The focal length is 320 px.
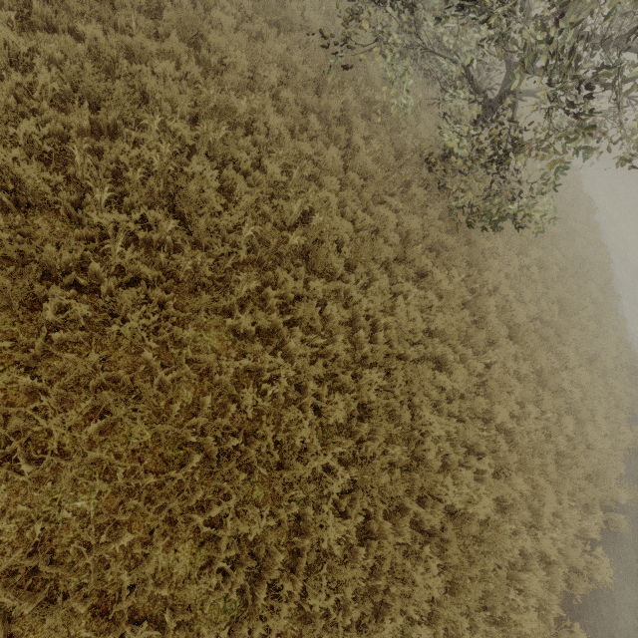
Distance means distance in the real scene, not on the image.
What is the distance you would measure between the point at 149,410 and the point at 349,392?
329cm

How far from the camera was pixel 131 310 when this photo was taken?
13.9 feet

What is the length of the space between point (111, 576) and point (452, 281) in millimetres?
8905

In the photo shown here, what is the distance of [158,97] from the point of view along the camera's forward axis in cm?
575

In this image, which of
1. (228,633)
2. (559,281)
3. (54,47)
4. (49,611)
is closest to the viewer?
(49,611)

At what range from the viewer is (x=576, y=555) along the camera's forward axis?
7031 mm

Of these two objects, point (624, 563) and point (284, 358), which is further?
point (624, 563)

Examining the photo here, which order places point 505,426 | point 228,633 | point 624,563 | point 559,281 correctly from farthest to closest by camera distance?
point 559,281
point 624,563
point 505,426
point 228,633

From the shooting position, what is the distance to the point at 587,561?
7.82 meters

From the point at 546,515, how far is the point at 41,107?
12.1m

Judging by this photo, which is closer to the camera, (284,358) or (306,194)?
(284,358)

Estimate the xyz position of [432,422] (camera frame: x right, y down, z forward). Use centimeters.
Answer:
(230, 210, 649)

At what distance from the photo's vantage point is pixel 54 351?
12.8ft

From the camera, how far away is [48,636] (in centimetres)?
285

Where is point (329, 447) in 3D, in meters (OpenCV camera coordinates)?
(0.17, 2.03, 5.05)

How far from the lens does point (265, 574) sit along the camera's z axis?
411 cm

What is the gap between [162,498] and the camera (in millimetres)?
3809

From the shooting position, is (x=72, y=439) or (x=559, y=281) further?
(x=559, y=281)

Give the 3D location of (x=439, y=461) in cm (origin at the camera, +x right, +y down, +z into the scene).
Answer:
(235, 277, 623)

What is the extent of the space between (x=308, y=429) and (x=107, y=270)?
354 cm

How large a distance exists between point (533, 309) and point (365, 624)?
9.77 meters

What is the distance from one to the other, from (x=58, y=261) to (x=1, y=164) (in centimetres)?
137

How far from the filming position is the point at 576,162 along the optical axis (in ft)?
91.6
